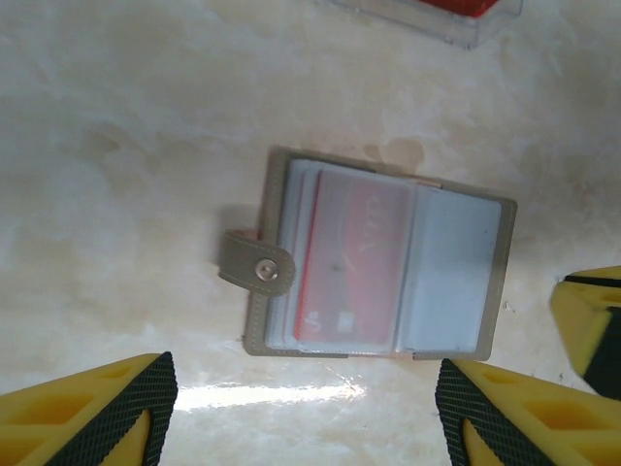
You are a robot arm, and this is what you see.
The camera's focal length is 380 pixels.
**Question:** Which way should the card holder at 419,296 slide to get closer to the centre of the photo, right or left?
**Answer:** Left

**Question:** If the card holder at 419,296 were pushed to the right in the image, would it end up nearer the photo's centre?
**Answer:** No

